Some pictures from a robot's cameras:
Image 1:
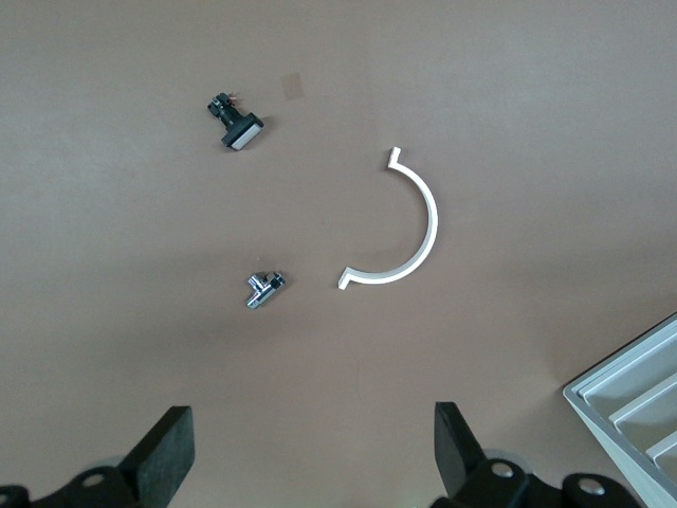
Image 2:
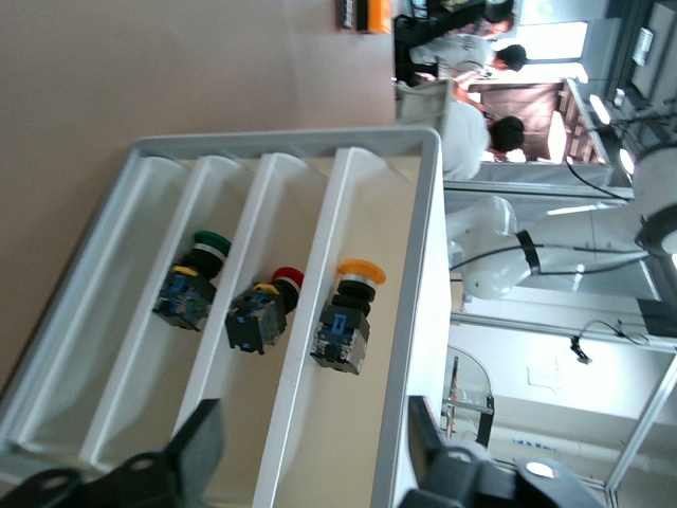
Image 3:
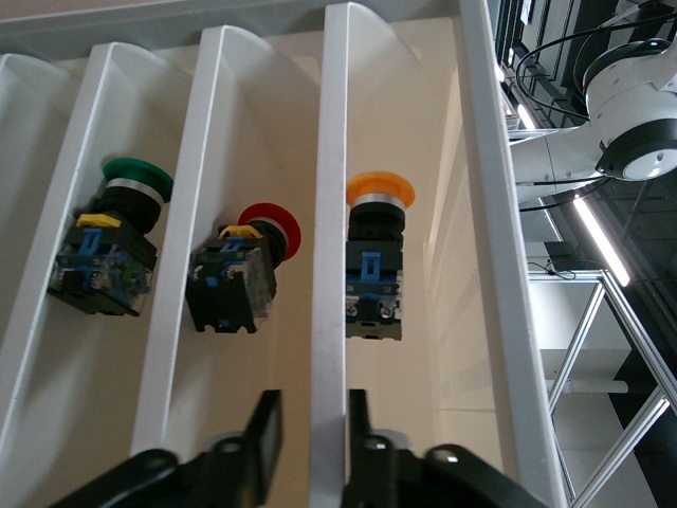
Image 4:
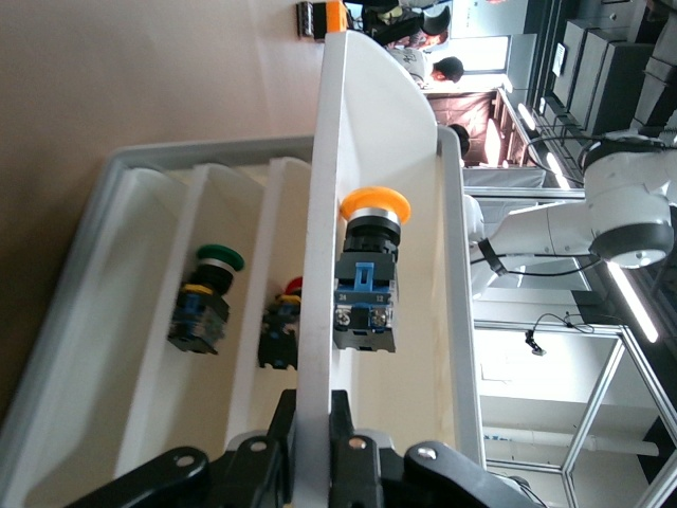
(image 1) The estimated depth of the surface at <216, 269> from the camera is 21.8 in.
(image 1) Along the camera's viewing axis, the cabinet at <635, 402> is 19.9 in out.
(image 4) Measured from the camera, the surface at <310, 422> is 5.4 in away.
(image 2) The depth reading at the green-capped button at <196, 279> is 12.6 in.
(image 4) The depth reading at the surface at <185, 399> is 11.6 in.
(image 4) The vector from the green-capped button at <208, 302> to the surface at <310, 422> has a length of 6.9 in.
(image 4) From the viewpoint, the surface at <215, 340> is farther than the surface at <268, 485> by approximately 7.9 in.
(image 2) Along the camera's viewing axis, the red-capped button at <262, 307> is 11.5 in out.
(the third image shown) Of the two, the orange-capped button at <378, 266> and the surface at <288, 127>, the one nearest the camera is the orange-capped button at <378, 266>.
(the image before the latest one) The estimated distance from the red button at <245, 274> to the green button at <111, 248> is 2.8 in.
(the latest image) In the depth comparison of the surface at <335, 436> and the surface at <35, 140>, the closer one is the surface at <335, 436>.
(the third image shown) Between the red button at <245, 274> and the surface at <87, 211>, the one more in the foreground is the red button at <245, 274>.
